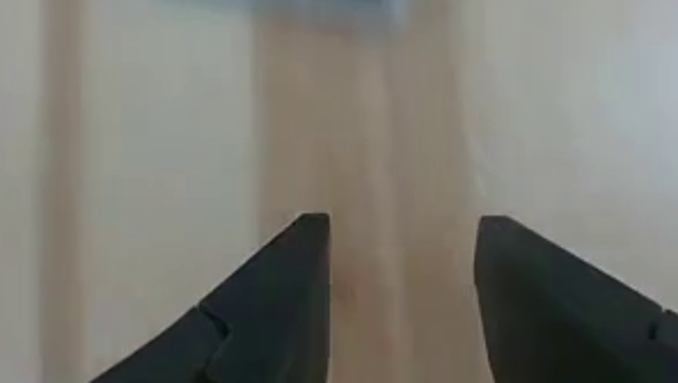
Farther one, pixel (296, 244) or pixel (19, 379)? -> Ranking pixel (296, 244) and pixel (19, 379) by depth, the farther comes out as pixel (19, 379).
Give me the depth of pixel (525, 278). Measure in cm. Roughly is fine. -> The range from the camera to pixel (525, 278) is 9 cm.
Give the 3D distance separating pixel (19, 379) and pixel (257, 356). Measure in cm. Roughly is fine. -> Between pixel (19, 379) and pixel (257, 356), the distance is 10 cm.
